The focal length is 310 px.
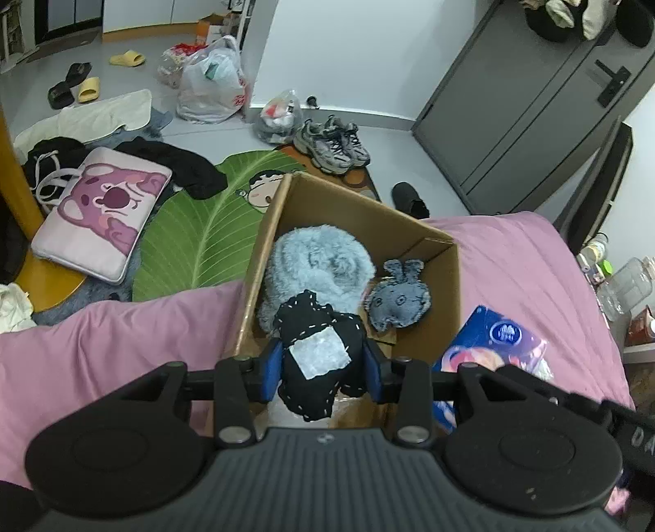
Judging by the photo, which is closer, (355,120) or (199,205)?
(199,205)

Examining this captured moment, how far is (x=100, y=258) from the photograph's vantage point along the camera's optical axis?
21.97 inches

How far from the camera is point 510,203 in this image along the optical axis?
1.09 metres

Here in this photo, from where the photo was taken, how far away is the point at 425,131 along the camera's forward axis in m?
1.40

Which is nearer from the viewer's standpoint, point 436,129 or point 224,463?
point 224,463

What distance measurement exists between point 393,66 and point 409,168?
476 mm

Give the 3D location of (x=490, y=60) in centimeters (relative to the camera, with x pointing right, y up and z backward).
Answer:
(73.0, 93.5, -94.4)

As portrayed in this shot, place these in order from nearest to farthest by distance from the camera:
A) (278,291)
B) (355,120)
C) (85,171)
(278,291) → (85,171) → (355,120)

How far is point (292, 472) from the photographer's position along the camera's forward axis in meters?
0.05

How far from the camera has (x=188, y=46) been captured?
982 mm

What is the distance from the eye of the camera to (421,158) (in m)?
1.36

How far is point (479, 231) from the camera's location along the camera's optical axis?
1.402 ft

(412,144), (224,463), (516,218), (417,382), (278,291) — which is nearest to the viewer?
(224,463)

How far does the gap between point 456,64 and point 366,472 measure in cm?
159.3

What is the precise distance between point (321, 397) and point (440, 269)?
0.17 metres

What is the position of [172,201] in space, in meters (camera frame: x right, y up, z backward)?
(-0.429, 0.201, -0.768)

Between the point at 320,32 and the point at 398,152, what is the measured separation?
2.197ft

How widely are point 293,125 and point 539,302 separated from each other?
3.109 feet

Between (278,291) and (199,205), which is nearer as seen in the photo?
(278,291)

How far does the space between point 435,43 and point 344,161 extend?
0.73m

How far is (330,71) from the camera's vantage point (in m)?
1.00

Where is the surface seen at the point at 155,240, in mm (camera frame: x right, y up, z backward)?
(-434, 85, -697)

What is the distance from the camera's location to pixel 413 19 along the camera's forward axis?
847 millimetres
